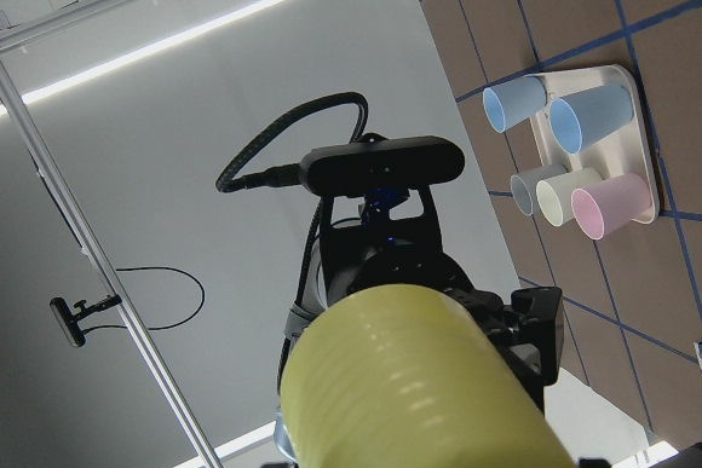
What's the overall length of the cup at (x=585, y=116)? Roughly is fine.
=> 10 cm
